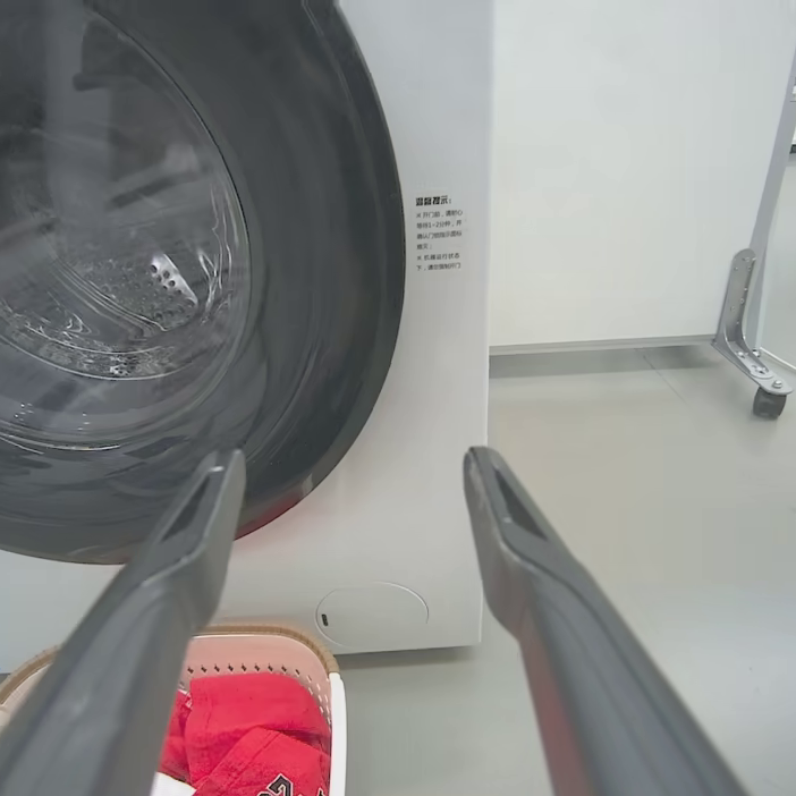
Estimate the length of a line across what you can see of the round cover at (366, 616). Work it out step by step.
Actual size ~ 11.7 cm
Opposite edges: (316, 620), (428, 613)
Apparent size = sqrt((428 - 316)**2 + (620 - 613)**2) = 112 px
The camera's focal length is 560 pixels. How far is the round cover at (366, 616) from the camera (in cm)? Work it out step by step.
Depth = focal length * actual size / apparent size = 560 * 11.7 / 112 = 58.5 cm
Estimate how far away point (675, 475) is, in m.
0.846
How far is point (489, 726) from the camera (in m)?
0.560
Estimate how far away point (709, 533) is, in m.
0.738
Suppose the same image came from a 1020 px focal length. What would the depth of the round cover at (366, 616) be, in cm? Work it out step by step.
Depth = focal length * actual size / apparent size = 1020 * 11.7 / 112 = 106.6 cm
